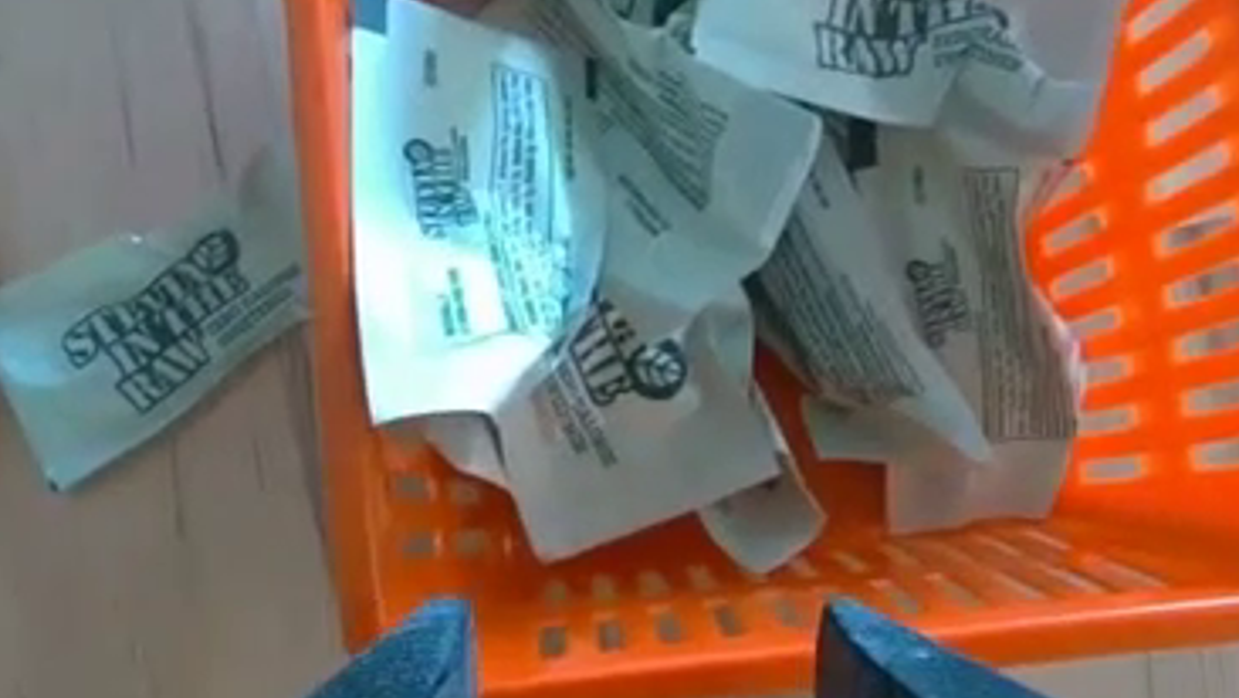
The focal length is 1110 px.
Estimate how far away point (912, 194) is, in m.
0.16
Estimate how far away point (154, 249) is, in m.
0.18
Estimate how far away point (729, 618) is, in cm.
13.2
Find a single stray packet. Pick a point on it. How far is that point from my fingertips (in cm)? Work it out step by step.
Where the fingertips would meet: at (663, 647), depth ≈ 10.9 cm
Single stray packet: at (143, 343), depth ≈ 17.7 cm
Forward = object depth - fingertip depth = 17.7 - 10.9 = 6.8 cm
Right of the fingertips ≈ -7.7 cm
Down from the fingertips ≈ -3.7 cm
Straight-line distance = √(forward² + right² + down²) = √(6.8² + (-7.7)² + (-3.7)²) = 10.9 cm
